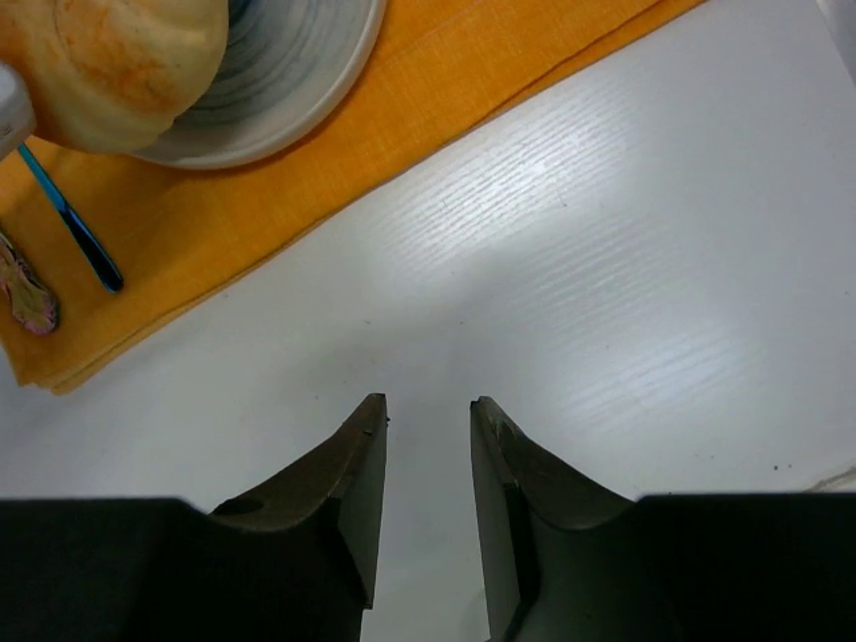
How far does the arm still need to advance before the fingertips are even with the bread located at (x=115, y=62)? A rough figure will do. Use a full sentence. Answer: The gripper's remaining advance to be level with the bread located at (x=115, y=62) is 10 cm.
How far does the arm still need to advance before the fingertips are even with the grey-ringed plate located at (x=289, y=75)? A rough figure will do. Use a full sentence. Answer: The gripper's remaining advance to be level with the grey-ringed plate located at (x=289, y=75) is 17 cm.
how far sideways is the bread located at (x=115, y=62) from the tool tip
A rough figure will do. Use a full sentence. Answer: Centering the tool tip on the bread located at (x=115, y=62) calls for a sideways translation of 11 cm left.
